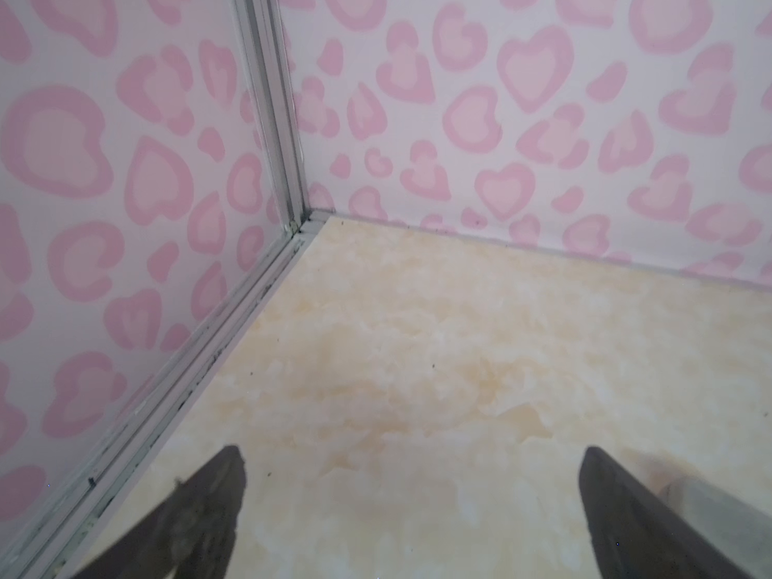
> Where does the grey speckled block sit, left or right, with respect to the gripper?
right
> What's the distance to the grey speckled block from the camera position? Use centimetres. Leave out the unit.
19.5
